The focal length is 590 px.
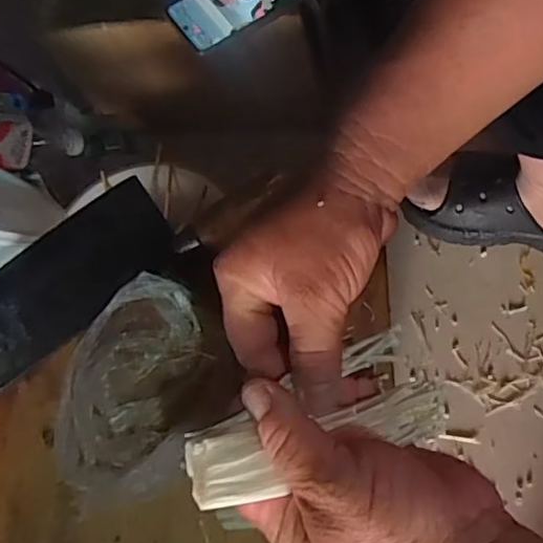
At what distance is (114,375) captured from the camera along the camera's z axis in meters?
0.434

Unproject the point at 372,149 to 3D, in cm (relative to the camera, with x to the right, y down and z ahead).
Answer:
(4.7, -5.6, 26.5)

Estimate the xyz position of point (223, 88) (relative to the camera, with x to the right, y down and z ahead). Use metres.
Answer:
(-0.053, -0.210, 0.676)

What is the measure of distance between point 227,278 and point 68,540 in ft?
0.752

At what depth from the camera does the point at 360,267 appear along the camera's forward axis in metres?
0.268

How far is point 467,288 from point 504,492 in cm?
21.9

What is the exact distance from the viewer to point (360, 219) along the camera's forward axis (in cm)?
26.3

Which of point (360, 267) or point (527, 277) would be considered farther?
point (527, 277)

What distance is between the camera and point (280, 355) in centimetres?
30.0

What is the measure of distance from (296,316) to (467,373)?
0.447 m

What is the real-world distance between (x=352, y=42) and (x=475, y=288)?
42.4 cm

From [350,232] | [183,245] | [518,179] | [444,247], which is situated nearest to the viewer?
[350,232]

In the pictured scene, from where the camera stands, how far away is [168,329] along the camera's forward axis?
44.4 centimetres

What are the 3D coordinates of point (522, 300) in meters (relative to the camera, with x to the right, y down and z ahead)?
(0.295, 0.035, 0.668)

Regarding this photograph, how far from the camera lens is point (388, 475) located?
0.777ft

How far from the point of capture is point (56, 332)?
0.461 meters

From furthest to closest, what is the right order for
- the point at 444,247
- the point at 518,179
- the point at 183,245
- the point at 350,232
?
1. the point at 444,247
2. the point at 518,179
3. the point at 183,245
4. the point at 350,232

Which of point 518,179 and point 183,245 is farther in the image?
point 518,179

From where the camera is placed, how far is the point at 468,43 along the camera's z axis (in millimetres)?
259

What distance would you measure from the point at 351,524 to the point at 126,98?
1.921 feet

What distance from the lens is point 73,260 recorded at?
47.6 centimetres

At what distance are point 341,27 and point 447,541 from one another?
0.771m

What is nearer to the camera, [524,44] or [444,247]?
[524,44]
